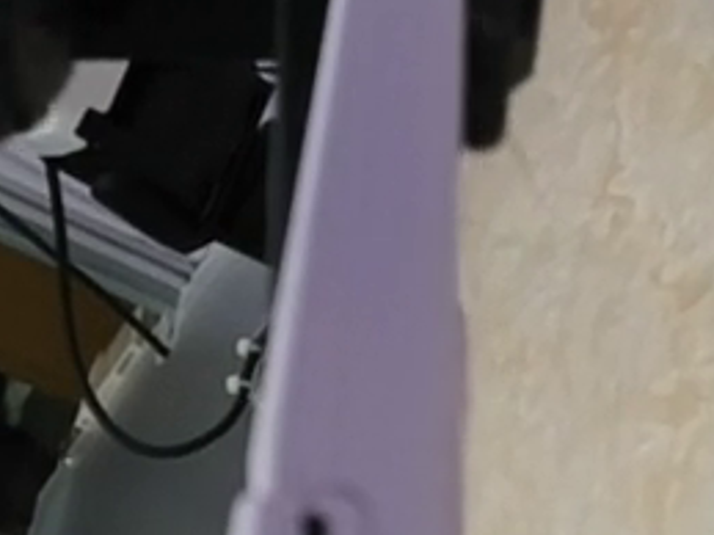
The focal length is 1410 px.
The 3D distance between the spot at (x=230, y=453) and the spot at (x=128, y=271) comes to 271 millimetres.
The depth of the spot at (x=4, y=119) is 151 millimetres.
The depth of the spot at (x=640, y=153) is 455 millimetres.
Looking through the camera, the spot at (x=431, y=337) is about 89 millimetres away.
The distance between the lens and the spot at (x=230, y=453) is 706 millimetres.
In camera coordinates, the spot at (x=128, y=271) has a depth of 945 millimetres.
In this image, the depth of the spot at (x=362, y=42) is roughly 112 millimetres.
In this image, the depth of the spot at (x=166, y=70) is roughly 583 millimetres.
